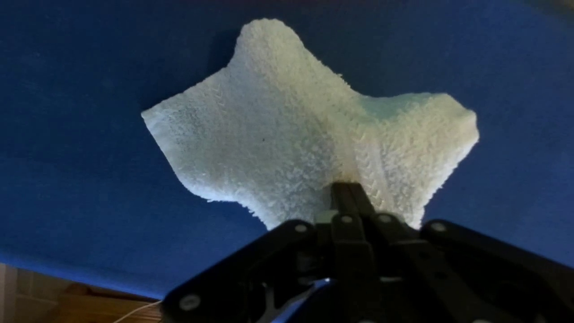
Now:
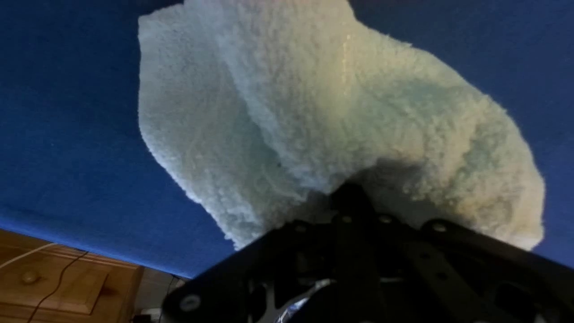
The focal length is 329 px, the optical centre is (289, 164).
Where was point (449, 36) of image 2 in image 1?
[414, 84]
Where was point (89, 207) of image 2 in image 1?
[157, 263]
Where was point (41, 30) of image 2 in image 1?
[116, 143]
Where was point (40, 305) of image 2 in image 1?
out of view
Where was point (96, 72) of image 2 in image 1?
[152, 164]
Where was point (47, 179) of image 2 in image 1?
[127, 245]
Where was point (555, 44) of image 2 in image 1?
[518, 69]
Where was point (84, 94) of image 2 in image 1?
[146, 180]
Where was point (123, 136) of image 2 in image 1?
[175, 205]
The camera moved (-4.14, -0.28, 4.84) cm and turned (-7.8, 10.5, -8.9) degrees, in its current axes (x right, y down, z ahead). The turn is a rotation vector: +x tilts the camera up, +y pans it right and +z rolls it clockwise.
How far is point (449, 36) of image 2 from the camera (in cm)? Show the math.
Same point in image 1: (414, 84)
Lens distortion: small
Corrected for the turn = (414, 84) rotated by (7.8, -10.5, 8.9) degrees = (366, 56)
Disparity in x = 366 - 449 = -83 px
Pixels from centre = 366 - 289 = 77 px
Depth = (focal length * move right - pixels from centre * move ahead) / disparity = (329 * (-4.14) - 77 * 4.84) / (-83) = (-1362.06 - 372.68) / (-83) = -1734.74 / (-83) = 20.9 cm
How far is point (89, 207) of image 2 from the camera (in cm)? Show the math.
Same point in image 1: (157, 263)
Lens distortion: small
Corrected for the turn = (157, 263) rotated by (7.8, -10.5, 8.9) degrees = (74, 196)
Disparity in x = 74 - 89 = -15 px
Pixels from centre = 74 - 289 = -215 px
Depth = (focal length * move right - pixels from centre * move ahead) / disparity = (329 * (-4.14) - (-215) * 4.84) / (-15) = (-1362.06 - (-1040.6)) / (-15) = -321.46 / (-15) = 21.4 cm
